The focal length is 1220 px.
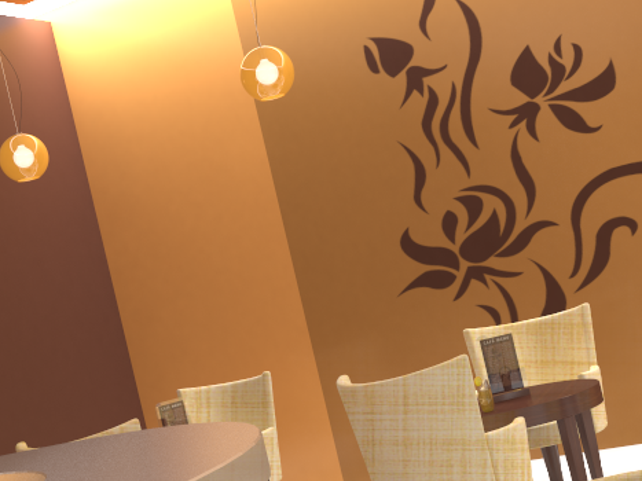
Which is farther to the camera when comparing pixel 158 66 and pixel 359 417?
pixel 158 66

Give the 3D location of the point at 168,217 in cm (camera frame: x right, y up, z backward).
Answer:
(-108, 16, -867)

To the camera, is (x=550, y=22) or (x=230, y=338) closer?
(x=550, y=22)

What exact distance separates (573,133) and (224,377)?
299cm

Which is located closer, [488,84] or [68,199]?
[488,84]

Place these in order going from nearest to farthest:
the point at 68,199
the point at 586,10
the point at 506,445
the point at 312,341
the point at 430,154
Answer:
the point at 506,445 < the point at 586,10 < the point at 430,154 < the point at 312,341 < the point at 68,199

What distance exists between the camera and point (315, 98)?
8.05 m

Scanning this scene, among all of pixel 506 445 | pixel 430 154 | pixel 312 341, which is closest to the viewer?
pixel 506 445

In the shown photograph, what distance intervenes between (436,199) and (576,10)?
142cm

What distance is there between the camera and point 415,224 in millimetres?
7769

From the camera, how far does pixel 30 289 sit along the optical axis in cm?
816

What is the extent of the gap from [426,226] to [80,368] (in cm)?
262

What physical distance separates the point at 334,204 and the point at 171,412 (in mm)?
1965

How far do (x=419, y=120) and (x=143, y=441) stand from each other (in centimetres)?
478

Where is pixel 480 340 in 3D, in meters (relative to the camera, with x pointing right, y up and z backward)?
(0.78, -0.49, -5.96)

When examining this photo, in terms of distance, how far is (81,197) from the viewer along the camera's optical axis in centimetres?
887

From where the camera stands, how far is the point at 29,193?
8.39 meters

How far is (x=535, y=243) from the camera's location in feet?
24.3

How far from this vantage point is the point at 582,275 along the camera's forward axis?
7276 mm

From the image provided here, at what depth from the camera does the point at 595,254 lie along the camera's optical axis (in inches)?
285

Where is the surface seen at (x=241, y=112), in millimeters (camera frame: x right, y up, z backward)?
(-538, 866, -8321)

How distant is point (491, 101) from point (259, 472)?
526cm

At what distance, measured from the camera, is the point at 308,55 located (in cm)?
805
